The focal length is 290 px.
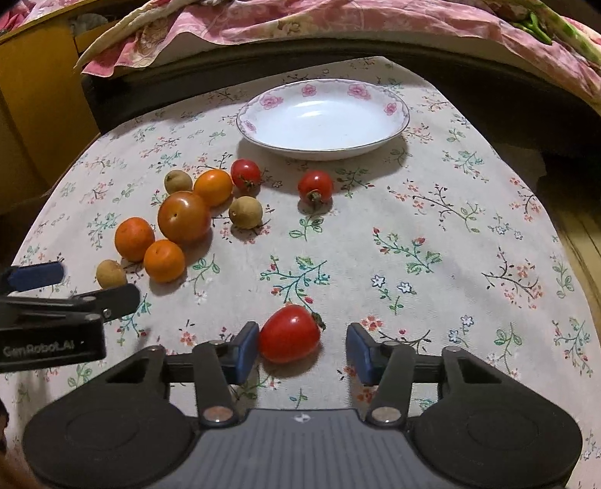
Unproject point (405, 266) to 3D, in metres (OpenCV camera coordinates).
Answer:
(0.073, 0.015, 0.189)

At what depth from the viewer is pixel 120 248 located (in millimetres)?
201

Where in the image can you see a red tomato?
(289, 333)

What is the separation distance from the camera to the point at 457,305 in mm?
166

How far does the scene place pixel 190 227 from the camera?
0.198 metres

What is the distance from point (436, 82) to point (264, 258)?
431mm

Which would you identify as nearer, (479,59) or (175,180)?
(175,180)

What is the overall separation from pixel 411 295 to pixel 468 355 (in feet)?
0.331

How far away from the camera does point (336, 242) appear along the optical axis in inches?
8.23

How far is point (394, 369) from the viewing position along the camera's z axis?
7.4cm

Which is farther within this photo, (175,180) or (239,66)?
(239,66)

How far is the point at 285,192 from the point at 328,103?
0.166 metres

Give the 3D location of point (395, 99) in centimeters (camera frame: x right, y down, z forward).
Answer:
(10.7, -16.8, 28.5)

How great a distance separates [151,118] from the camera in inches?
15.71

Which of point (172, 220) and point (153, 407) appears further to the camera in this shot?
point (172, 220)

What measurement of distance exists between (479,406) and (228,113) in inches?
16.34

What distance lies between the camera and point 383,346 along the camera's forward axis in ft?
0.316

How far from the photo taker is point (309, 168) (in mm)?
266
